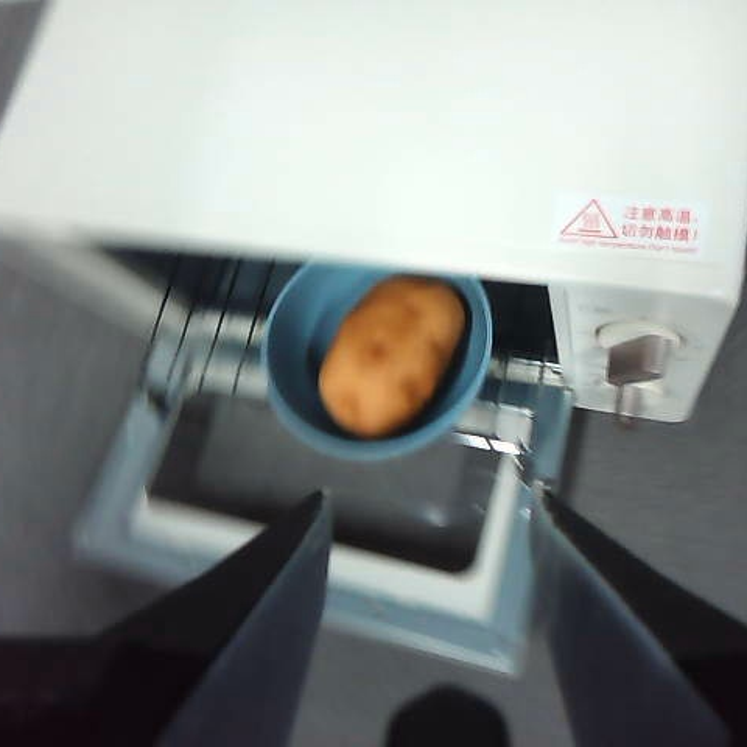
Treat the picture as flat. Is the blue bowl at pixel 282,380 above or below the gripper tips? Above
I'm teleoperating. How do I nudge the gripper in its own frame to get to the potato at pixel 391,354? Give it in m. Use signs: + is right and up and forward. -0.023, -0.044, +0.209
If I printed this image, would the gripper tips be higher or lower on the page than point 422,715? Higher
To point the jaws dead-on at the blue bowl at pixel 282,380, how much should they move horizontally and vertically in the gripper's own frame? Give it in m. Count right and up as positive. -0.081, -0.064
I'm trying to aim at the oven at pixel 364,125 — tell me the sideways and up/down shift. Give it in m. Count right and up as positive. -0.032, +0.062
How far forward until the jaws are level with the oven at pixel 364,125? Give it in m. 0.210
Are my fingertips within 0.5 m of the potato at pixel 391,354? Yes
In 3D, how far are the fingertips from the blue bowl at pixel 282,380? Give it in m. 0.245
